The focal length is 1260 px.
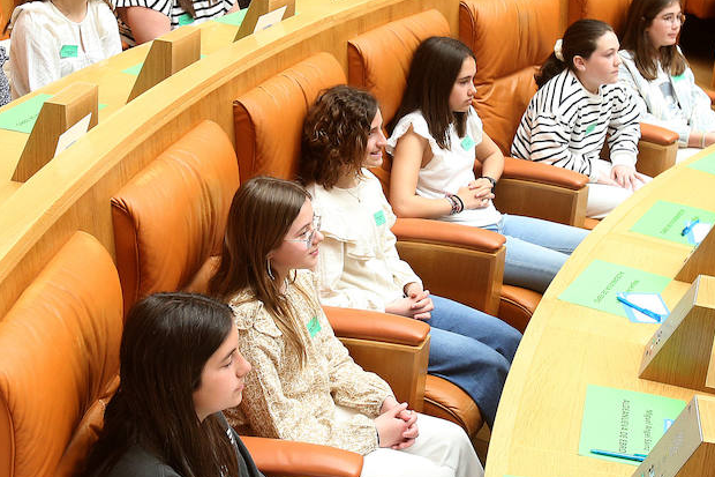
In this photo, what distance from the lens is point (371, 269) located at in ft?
9.26

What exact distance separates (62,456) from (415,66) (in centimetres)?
188

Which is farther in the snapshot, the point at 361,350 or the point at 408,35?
the point at 408,35

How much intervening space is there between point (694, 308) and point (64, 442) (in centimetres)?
106

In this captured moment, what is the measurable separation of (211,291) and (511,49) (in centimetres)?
183

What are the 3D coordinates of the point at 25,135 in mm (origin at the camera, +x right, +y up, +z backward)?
(-660, 204, -2466)

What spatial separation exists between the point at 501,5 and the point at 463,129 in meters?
0.62

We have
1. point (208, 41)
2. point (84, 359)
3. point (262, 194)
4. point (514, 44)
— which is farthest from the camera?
point (514, 44)

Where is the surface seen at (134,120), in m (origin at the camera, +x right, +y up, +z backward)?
(-0.40, 0.21, -2.22)

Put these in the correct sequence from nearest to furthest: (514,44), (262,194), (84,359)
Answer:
1. (84,359)
2. (262,194)
3. (514,44)

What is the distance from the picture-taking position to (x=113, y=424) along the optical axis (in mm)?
1733

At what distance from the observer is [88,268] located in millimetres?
1821

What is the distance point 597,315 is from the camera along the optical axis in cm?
250

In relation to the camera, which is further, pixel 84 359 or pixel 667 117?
pixel 667 117

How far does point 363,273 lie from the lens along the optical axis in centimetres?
282

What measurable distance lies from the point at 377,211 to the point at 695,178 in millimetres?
951

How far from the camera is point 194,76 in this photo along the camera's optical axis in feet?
8.28

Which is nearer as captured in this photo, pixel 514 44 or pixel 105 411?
pixel 105 411

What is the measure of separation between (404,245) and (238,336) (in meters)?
1.06

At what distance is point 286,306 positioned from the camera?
2.28 meters

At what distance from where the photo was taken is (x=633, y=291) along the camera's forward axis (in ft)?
8.59

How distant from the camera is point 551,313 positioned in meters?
2.50

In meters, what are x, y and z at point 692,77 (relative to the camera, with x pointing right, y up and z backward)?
(1.14, 0.55, -4.36)
